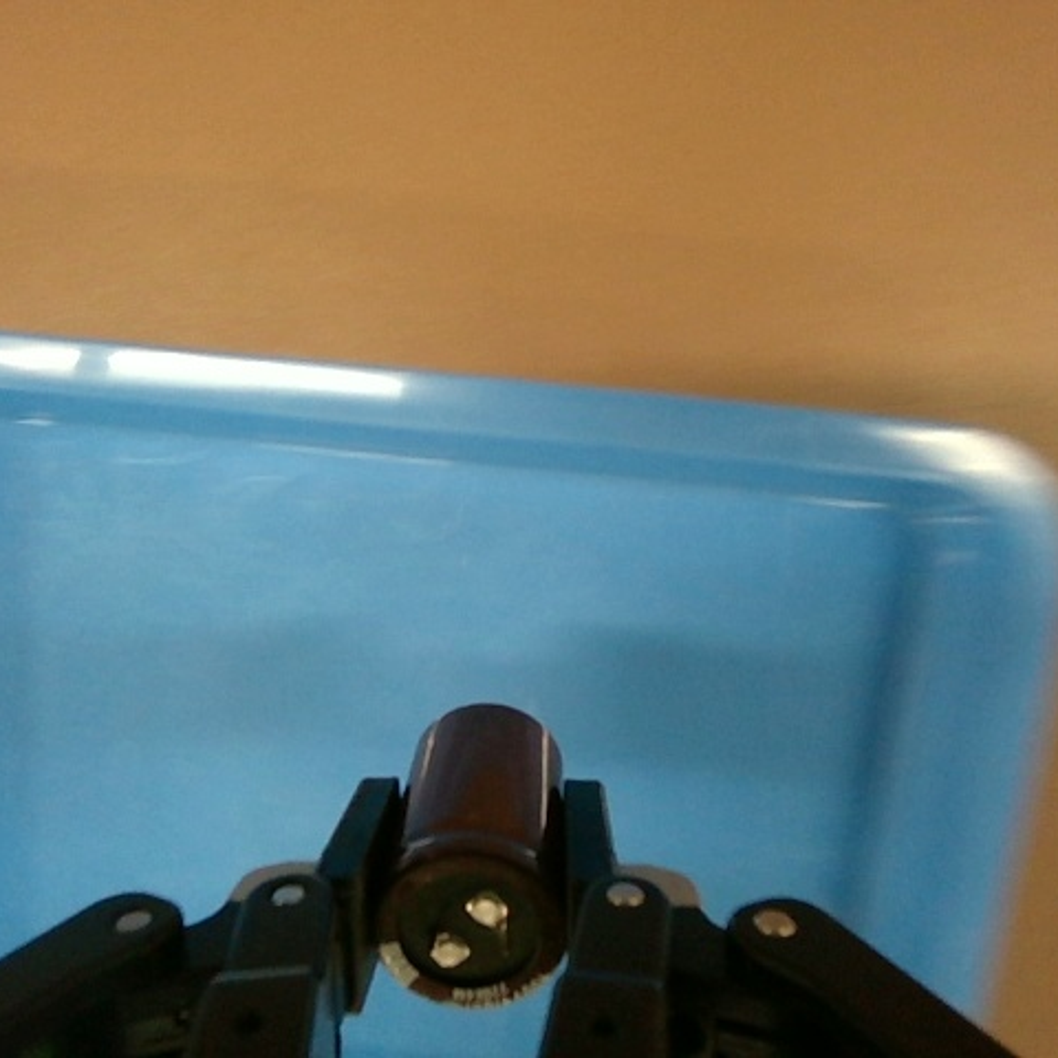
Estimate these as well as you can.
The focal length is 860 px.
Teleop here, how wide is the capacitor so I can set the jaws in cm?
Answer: 2.6 cm
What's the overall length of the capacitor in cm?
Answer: 5.0 cm
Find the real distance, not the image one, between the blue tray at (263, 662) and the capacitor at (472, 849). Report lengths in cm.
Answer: 14.8 cm
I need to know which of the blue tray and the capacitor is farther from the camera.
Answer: the blue tray
